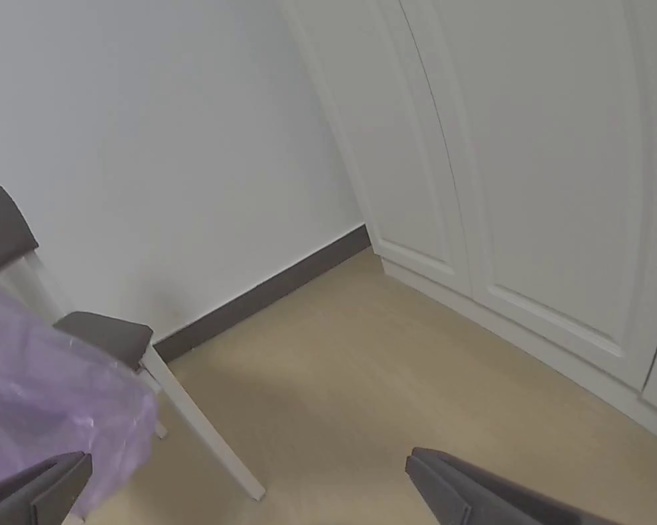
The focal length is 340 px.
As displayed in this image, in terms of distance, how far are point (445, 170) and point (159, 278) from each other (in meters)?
0.863

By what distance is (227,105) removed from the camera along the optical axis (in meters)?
0.964

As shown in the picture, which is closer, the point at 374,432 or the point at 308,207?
the point at 374,432

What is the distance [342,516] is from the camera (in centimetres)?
51.8

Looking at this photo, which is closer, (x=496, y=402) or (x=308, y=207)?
(x=496, y=402)

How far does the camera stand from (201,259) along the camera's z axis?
3.457 feet

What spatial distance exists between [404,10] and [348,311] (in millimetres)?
775

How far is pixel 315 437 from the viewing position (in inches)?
26.98

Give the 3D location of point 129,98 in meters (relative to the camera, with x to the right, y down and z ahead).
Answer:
(-0.542, -0.486, 0.824)

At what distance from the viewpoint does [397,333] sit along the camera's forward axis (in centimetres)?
89.6

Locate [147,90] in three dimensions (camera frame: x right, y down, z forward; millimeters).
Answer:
(-494, -509, 842)

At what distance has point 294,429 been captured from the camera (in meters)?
0.716

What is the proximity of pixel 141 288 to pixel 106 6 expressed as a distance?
2.865 ft

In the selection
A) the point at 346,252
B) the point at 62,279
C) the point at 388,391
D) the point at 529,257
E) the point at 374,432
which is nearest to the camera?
the point at 529,257

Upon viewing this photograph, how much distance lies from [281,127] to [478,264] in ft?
2.356

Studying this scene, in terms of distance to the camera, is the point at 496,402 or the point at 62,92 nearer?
the point at 496,402

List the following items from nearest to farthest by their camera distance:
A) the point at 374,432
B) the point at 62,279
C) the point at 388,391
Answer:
the point at 374,432 → the point at 388,391 → the point at 62,279

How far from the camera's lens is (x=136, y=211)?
0.915 meters

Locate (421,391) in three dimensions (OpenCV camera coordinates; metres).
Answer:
(0.207, 0.270, 0.715)

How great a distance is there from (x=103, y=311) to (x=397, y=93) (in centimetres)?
102.3

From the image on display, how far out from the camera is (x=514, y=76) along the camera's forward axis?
17.07 inches

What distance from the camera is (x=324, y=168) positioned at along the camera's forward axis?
117.3 cm

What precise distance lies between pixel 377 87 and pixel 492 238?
373 millimetres
